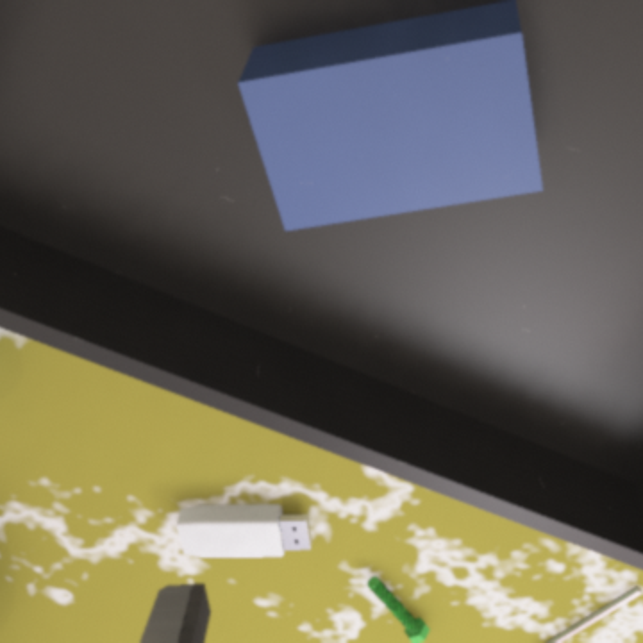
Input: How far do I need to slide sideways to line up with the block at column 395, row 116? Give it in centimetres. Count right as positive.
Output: -1.8
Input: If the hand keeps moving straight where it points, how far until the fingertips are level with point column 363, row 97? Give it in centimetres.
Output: 12.3
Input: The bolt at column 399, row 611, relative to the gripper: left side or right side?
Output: left
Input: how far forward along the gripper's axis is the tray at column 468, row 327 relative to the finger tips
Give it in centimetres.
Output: 14.4
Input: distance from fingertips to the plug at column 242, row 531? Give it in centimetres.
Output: 21.5
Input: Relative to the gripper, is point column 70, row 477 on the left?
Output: Yes.
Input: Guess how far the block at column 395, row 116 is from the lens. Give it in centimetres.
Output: 21.3
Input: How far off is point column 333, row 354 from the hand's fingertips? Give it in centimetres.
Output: 16.8
